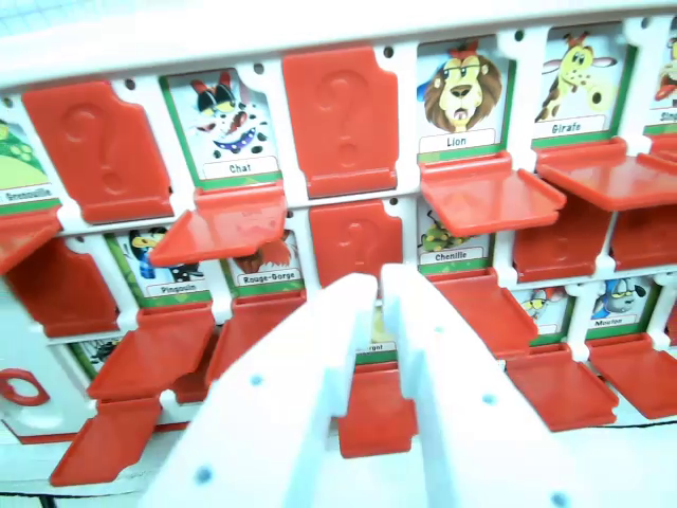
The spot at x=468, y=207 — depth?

I'd say 8.3cm.

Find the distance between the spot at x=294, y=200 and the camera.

About 10.5cm from the camera.

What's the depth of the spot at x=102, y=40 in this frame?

8.4cm from the camera.

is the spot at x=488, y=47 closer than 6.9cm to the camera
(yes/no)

No

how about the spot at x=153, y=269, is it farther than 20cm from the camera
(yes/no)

No

